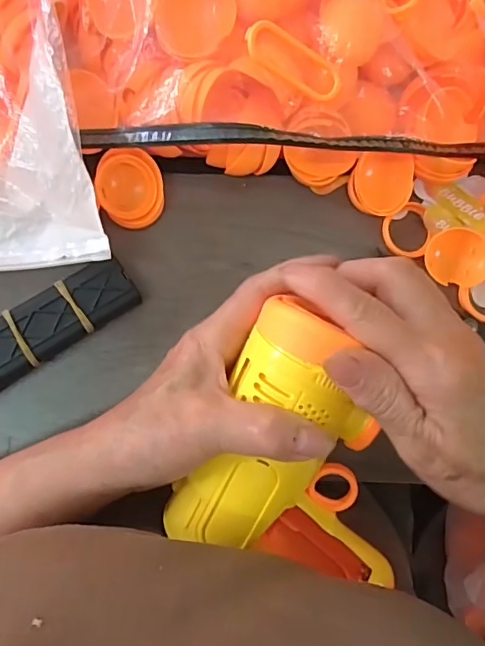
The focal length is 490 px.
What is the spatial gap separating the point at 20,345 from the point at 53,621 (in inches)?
5.76

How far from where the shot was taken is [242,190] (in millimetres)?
307

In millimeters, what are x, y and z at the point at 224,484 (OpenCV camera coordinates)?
(-8, 73, 224)

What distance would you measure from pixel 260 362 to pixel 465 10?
0.781 feet

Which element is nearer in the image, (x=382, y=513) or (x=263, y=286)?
(x=263, y=286)

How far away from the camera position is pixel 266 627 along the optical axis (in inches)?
6.64

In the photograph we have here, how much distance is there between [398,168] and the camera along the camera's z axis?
0.297 metres

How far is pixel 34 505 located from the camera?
0.220 meters

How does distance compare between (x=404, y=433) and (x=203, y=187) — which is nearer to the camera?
(x=404, y=433)

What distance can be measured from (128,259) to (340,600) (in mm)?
208

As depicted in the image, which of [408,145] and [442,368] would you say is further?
[408,145]

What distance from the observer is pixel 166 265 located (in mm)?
299

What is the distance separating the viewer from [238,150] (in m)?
0.273

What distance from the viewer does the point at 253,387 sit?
0.217 m

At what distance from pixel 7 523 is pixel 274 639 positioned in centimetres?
12.5

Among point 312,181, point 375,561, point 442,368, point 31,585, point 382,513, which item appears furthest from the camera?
point 382,513

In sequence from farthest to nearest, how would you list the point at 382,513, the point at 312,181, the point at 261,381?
1. the point at 382,513
2. the point at 312,181
3. the point at 261,381

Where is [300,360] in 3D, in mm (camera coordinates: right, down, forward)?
(24, 16, 208)

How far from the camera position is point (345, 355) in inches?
7.58

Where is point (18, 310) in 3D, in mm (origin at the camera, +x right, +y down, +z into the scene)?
(-120, -7, 264)

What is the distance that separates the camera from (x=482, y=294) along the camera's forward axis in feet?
1.072

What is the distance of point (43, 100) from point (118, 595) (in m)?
0.218
